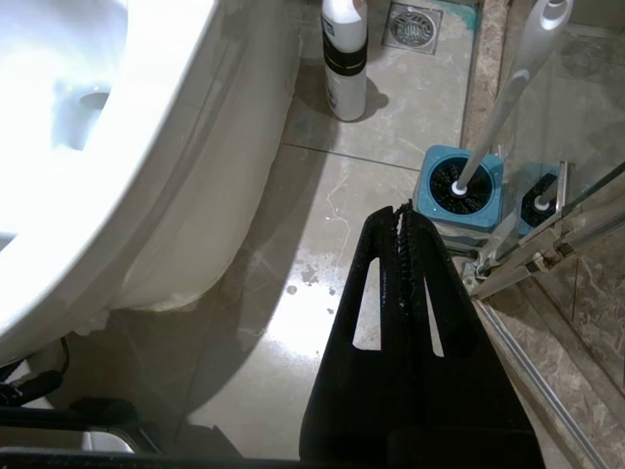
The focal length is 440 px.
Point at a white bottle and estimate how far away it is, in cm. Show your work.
Location: (345, 61)
Opposite edges: (323, 61), (366, 61)
Apparent size = 366 − 323 = 43 px
Physical size ≈ 6.0 cm
Distance from the camera = focal length × physical size ÷ apparent size = 440 × 6.0 ÷ 43 = 61.4 cm
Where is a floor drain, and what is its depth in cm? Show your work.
Location: (415, 26)
Opposite edges: (386, 23), (438, 33)
Apparent size = √((438 − 386)² + (33 − 23)²) = 53 px
Physical size ≈ 9.6 cm
Distance from the camera = focal length × physical size ÷ apparent size = 440 × 9.6 ÷ 53 = 79.7 cm
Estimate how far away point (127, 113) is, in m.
0.298
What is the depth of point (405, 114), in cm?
74.2
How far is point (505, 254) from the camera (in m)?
0.486
